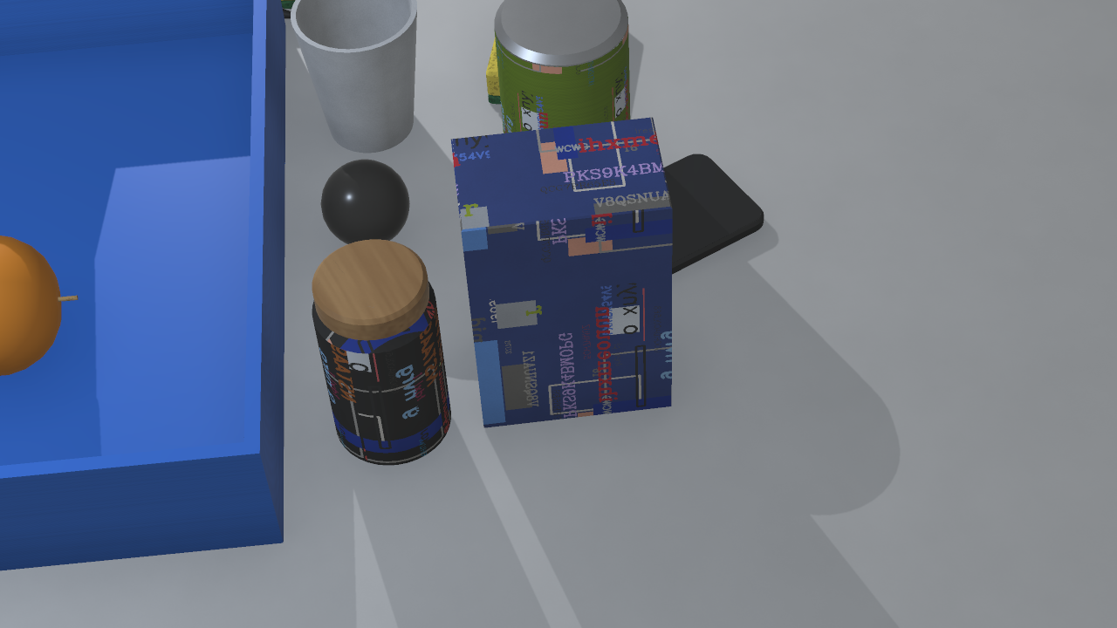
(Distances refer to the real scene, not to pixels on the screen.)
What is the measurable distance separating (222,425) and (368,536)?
0.11 m

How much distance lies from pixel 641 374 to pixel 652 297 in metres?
0.06

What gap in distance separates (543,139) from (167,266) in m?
0.27

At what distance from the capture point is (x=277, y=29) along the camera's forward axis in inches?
46.48

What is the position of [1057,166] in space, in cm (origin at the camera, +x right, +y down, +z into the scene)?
(29.0, -8.6, 112.5)

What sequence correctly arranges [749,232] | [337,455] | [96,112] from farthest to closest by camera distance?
[96,112], [749,232], [337,455]

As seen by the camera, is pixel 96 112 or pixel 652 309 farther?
pixel 96 112

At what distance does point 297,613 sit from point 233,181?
304 millimetres

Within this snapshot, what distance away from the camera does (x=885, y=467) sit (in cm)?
98.8

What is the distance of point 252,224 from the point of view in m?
1.02

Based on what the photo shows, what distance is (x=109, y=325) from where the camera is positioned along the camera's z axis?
1.07 metres

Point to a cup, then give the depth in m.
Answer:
(364, 77), 1.100 m

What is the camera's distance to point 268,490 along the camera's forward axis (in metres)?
0.94

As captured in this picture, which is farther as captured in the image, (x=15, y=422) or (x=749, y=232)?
(x=749, y=232)

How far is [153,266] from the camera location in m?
1.10

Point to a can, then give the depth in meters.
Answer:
(562, 63), 1.042 meters

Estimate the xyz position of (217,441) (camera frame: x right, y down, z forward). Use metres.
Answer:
(-0.179, 0.067, 1.014)

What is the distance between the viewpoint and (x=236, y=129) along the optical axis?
1170 mm

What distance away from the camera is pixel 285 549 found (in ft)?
3.18
